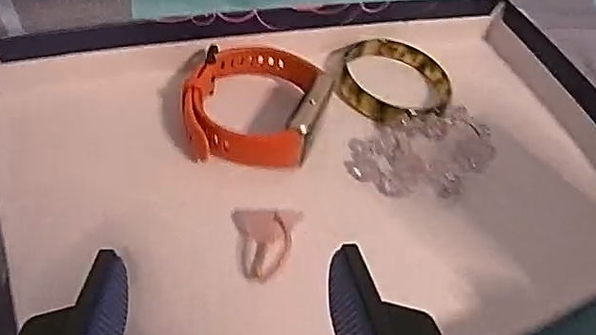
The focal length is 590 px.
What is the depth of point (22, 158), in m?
0.233
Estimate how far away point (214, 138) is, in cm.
23.9
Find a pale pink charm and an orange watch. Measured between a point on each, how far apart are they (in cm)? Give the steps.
Pale pink charm: pixel (265, 229), depth ≈ 22.1 cm
Orange watch: pixel (281, 150), depth ≈ 23.7 cm
Gap across the image ≈ 3.0 cm
Depth gap = 23.7 - 22.1 = 1.6 cm
Distance = sqrt(gap across the image^2 + depth gap^2) = sqrt(3.0^2 + 1.6^2) = 3.4 cm
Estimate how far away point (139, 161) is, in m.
0.241
